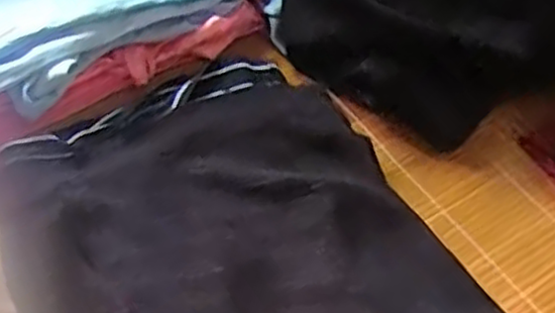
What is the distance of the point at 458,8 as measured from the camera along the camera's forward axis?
554mm

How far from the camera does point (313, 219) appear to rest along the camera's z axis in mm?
466

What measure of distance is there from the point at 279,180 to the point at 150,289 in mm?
111

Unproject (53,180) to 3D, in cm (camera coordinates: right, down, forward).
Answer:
(-14.7, 1.6, 46.1)

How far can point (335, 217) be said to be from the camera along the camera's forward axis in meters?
0.473

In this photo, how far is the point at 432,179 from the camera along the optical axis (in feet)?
1.804

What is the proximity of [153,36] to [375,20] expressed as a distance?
0.166 m

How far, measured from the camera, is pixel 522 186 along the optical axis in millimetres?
559

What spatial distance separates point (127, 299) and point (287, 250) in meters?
0.102

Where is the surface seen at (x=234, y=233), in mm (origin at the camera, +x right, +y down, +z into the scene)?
(-27, 47, 443)

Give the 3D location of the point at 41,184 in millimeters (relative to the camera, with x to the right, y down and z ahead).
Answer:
(-156, 18, 462)

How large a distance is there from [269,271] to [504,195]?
0.656ft

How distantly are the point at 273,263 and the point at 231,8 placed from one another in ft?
0.759

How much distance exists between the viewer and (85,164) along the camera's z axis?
0.461 m

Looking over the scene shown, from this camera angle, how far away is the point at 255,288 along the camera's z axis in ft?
1.433

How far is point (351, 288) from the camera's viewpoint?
452 mm

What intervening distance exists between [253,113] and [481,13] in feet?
0.602

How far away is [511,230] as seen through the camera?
1.755ft
